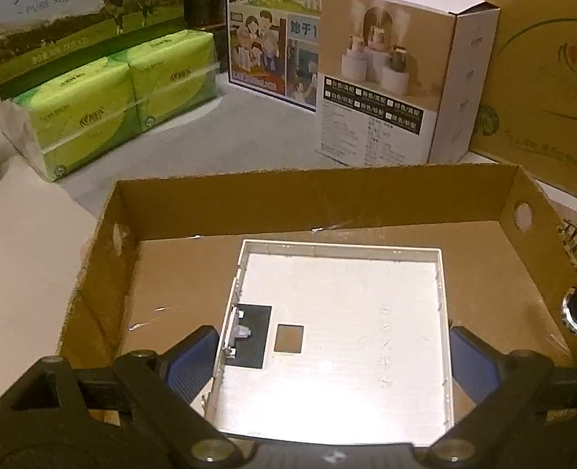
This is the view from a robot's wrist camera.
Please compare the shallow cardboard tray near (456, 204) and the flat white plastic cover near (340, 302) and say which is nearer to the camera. the flat white plastic cover
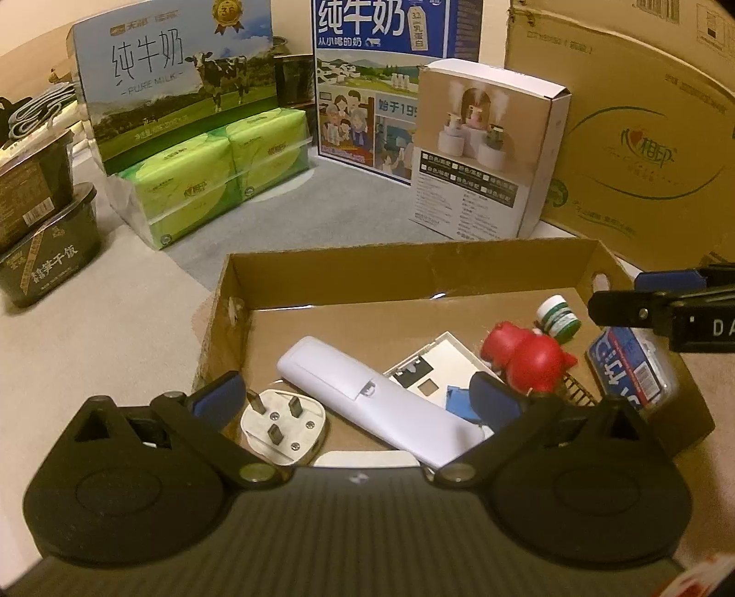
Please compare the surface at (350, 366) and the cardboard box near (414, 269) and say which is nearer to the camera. the surface at (350, 366)
